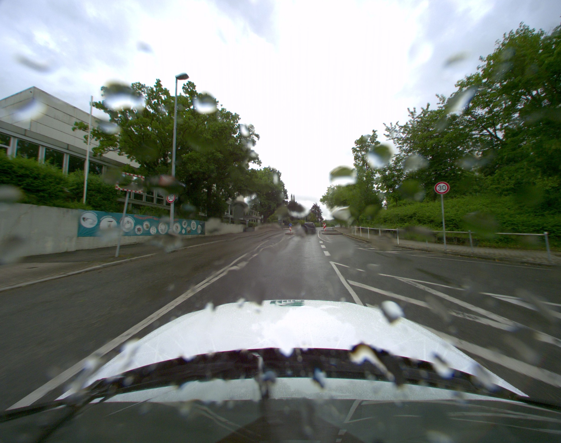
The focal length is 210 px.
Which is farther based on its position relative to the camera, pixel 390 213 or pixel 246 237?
pixel 246 237

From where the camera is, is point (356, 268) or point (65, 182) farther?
point (65, 182)

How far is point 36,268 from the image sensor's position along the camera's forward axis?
21.9 feet

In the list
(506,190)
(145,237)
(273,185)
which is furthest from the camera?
(506,190)

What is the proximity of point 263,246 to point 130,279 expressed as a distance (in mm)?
8466

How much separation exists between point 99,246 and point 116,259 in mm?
5577

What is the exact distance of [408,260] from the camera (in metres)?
8.16

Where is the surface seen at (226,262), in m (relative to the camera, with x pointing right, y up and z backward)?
(-2.29, -1.64, -8.31)

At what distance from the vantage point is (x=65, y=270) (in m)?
6.38

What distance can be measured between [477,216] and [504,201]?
2778 millimetres

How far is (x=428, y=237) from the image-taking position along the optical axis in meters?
13.5

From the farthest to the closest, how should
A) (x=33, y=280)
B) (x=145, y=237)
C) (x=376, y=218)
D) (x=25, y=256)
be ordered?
(x=376, y=218), (x=145, y=237), (x=25, y=256), (x=33, y=280)

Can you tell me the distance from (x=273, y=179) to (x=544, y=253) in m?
38.9

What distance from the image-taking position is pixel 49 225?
997 centimetres

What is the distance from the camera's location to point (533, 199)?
10781 millimetres

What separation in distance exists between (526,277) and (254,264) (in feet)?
25.4

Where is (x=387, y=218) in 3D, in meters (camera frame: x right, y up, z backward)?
(9.45, 0.17, -19.31)

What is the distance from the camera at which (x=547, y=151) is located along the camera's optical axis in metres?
8.64

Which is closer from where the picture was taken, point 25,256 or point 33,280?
point 33,280

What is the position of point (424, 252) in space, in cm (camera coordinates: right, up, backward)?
(685, -156, -1026)

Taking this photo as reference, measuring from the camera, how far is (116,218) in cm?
1305

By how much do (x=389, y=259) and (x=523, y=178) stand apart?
321 inches

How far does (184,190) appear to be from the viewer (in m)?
18.0
